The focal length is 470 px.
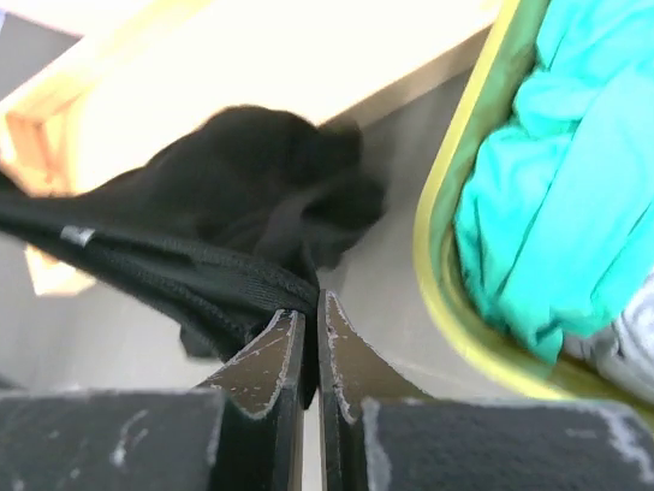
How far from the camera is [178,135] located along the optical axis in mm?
511

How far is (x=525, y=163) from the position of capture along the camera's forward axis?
28.4 cm

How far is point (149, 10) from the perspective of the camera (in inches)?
19.32

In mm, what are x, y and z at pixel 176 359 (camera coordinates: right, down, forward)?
(-157, 118, 492)

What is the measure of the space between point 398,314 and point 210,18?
37.7 cm

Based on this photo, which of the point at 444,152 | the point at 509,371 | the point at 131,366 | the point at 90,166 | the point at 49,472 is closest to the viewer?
the point at 49,472

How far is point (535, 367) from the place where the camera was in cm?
26.0

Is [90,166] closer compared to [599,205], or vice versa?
[599,205]

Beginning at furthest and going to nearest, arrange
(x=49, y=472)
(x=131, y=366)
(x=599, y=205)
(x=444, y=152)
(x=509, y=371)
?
(x=131, y=366)
(x=599, y=205)
(x=444, y=152)
(x=509, y=371)
(x=49, y=472)

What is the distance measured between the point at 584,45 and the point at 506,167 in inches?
3.83

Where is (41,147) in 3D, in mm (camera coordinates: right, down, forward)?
(-353, -121, 574)

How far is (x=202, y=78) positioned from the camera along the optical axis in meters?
0.507

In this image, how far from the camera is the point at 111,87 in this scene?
55.1 centimetres

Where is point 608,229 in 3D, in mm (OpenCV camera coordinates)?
(167, -10, 276)

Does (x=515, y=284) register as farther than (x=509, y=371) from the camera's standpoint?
Yes

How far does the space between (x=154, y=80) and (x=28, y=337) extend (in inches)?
13.55

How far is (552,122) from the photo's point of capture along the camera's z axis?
0.292 m

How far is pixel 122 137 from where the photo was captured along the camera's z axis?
538 millimetres

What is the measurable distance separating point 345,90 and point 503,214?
22.4 centimetres

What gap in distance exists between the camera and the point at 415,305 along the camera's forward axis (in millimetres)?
414

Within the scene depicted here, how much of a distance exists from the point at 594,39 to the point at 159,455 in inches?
13.56

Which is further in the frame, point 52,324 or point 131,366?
point 52,324

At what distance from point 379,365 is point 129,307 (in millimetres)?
487
